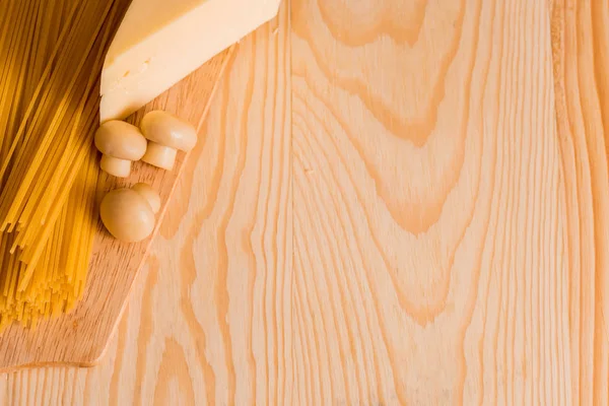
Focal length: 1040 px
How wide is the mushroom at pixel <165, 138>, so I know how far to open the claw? 2.6 centimetres
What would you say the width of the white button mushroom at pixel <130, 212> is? 2.5 centimetres
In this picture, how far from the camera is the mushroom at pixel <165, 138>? 47.3 centimetres
